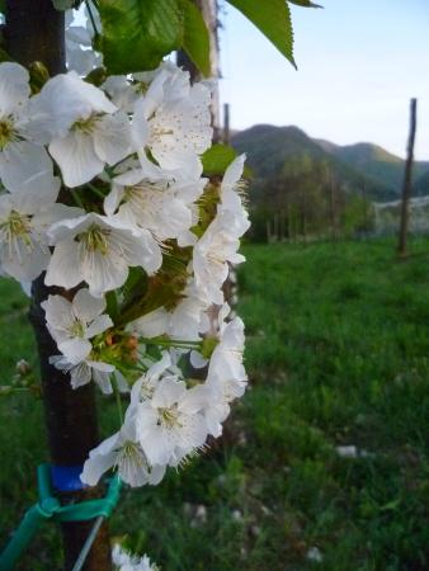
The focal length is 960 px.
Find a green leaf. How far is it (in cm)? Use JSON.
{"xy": [217, 159], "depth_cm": 29.6}
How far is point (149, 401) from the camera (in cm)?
29.4
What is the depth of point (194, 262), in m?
0.291
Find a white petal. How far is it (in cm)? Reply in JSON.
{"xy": [76, 157], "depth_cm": 28.2}
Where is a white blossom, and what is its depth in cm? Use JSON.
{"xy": [225, 374], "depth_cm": 29.9}
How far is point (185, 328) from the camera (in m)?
0.298
